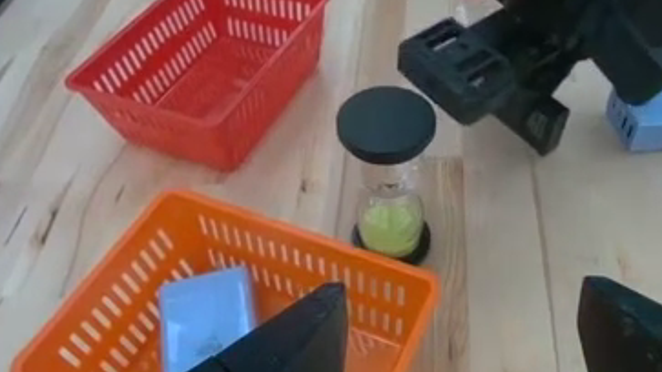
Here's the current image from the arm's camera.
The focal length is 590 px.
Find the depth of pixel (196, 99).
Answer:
45.8 centimeters
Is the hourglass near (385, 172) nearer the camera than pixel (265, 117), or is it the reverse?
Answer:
the hourglass near (385, 172)
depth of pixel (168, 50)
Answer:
45.6 centimeters
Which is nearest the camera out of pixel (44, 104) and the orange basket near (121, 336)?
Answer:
the orange basket near (121, 336)
